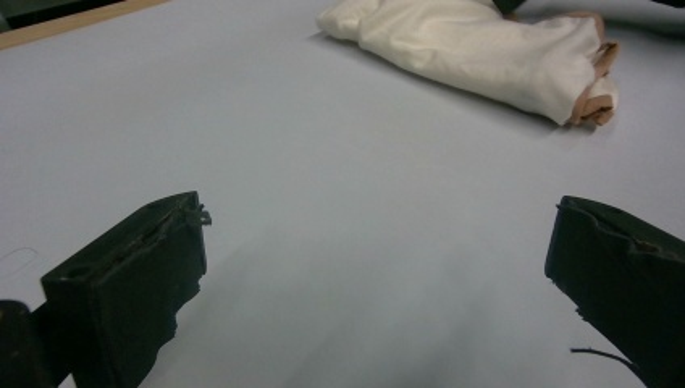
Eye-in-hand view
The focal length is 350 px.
The distance from the cloth near (485, 55) to point (194, 312) is 24.5 cm.
The photo places the cloth near (485, 55) at a depth of 25.0 cm.
Between point (138, 143) and point (194, 312), the lens is nearest to point (194, 312).
Depth-wise, of point (120, 59) and point (256, 261), the nearer is point (256, 261).
Point (601, 248) sits 7.2 cm from the camera.
Point (564, 337) sits 13.6 cm from the camera.
Along the camera's viewing axis, point (58, 75) is 26.1 cm out.
